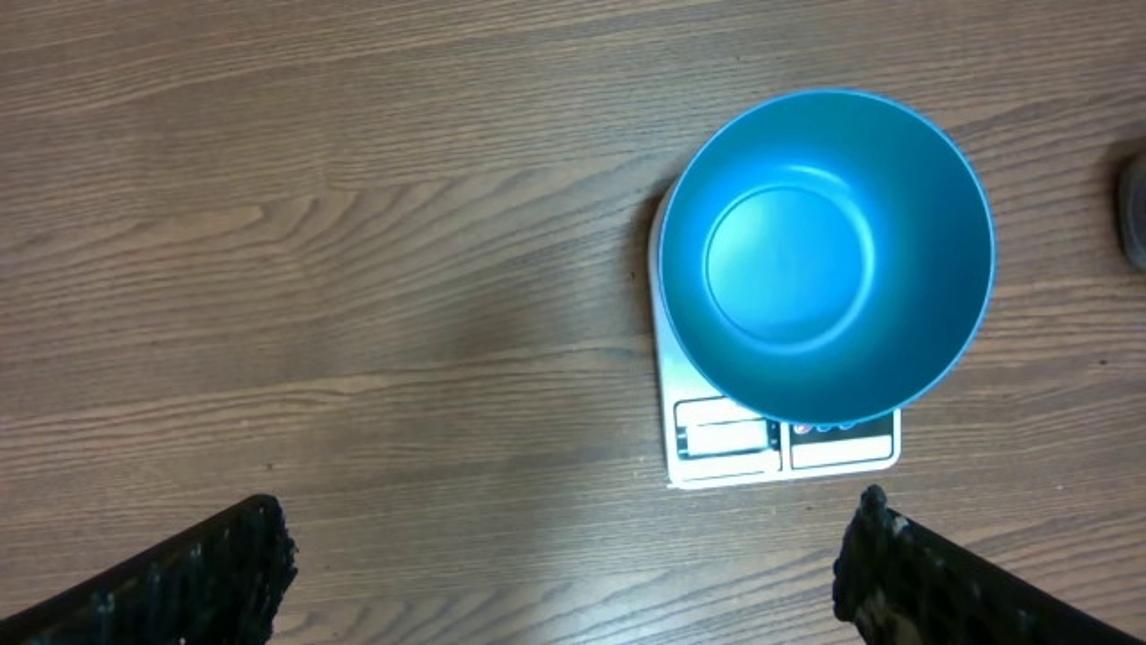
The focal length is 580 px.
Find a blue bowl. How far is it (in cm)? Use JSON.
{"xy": [829, 233], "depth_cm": 35.6}
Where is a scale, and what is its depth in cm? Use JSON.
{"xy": [729, 448], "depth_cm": 38.0}
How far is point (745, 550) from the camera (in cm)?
40.0
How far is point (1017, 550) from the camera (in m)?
0.399
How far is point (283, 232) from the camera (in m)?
0.391
